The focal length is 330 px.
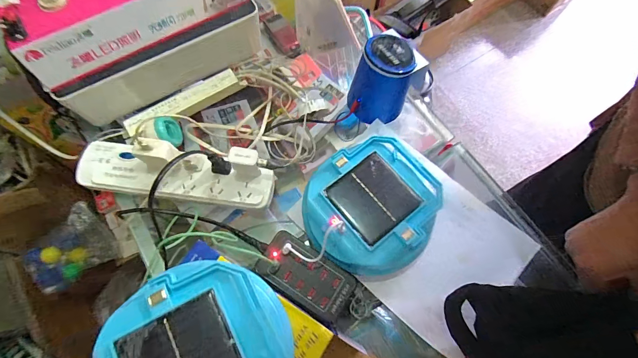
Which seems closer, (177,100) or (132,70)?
(132,70)

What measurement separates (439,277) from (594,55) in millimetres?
1750

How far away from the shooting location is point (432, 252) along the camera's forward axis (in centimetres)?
47.9

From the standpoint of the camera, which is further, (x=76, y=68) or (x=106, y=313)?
(x=106, y=313)

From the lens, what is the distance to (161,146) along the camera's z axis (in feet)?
1.387

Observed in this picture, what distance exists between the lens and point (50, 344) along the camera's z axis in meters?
0.913

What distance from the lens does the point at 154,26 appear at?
17.75 inches

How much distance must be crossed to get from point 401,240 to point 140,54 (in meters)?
0.430

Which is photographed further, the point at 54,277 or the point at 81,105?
the point at 54,277

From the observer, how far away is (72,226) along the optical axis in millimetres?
912

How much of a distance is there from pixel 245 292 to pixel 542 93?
1745mm

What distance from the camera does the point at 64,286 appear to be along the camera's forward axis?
0.923 meters

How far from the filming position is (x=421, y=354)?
55.1 cm

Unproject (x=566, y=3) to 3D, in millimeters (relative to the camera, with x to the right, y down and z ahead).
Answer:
(1248, -886, 1678)

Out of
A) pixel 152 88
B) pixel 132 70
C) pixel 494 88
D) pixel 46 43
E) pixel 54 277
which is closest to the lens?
pixel 46 43

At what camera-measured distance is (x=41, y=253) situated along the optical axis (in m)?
0.905

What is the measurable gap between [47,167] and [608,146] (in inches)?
46.90

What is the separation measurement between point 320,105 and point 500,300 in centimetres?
35.3

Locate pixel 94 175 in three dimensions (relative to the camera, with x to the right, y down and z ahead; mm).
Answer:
(-318, -4, 473)

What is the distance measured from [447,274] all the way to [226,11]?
0.493 metres

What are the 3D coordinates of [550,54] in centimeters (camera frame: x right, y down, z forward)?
(114.3, -61.9, 164.7)

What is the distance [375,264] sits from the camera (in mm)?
404

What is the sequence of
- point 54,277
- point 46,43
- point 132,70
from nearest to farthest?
point 46,43
point 132,70
point 54,277
